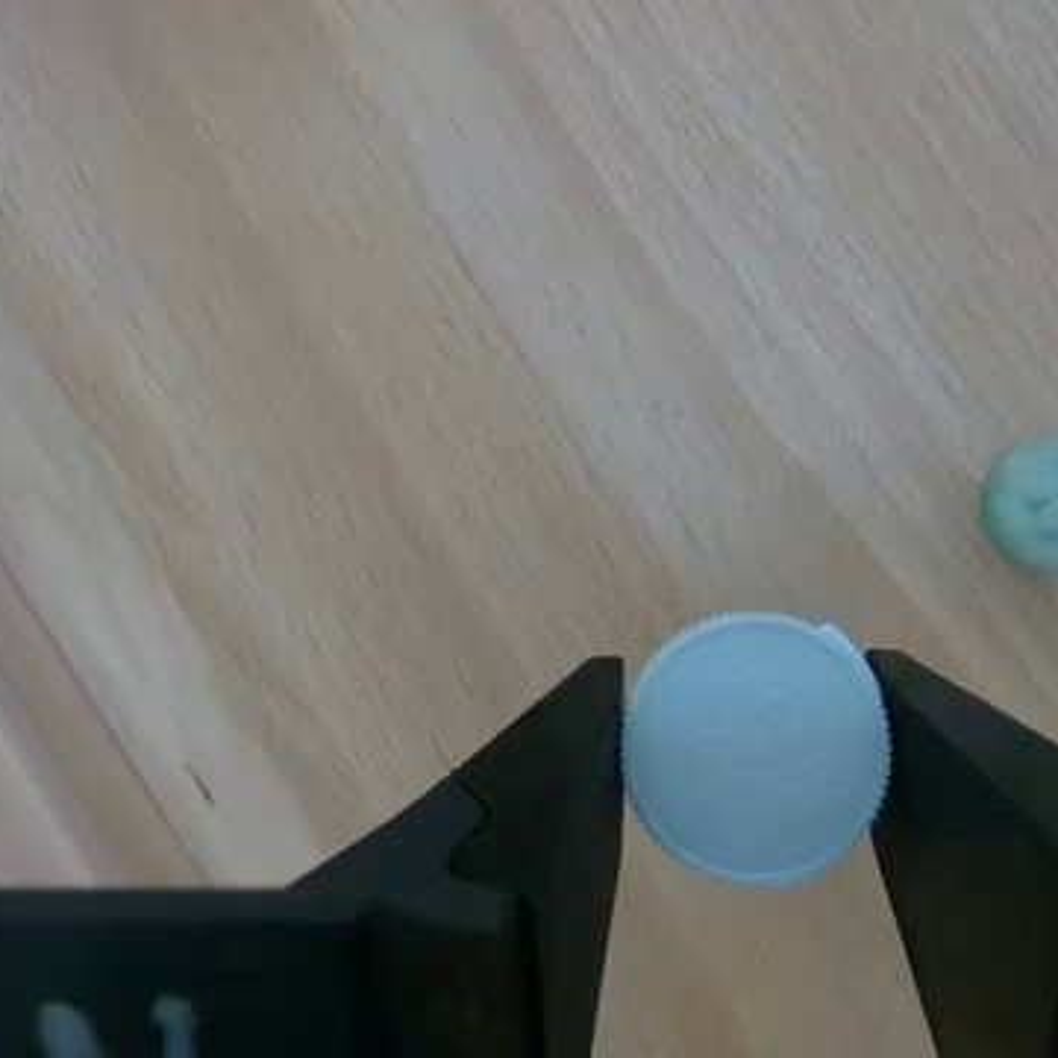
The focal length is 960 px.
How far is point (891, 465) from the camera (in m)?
0.15
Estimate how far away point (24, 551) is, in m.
0.32
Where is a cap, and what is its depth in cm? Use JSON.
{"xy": [759, 753], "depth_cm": 9.1}
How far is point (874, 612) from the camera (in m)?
0.15
